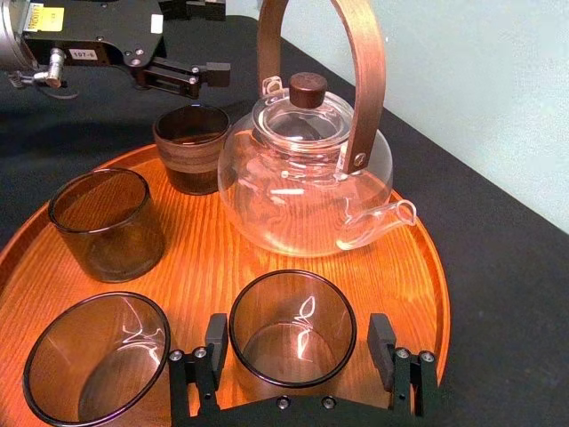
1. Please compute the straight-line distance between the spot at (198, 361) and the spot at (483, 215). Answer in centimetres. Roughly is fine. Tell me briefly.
The spot at (483, 215) lies at a distance from the spot at (198, 361) of about 29 centimetres.
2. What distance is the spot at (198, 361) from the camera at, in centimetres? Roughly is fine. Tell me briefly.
From the lens, the spot at (198, 361) is about 15 centimetres away.
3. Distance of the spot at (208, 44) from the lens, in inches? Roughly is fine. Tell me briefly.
The spot at (208, 44) has a depth from the camera of 24 inches.
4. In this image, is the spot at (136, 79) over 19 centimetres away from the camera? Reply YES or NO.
YES
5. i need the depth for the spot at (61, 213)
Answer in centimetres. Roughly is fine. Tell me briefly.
From the viewpoint of this photo, the spot at (61, 213) is 25 centimetres away.
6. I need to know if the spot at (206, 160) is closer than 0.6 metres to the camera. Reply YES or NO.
YES
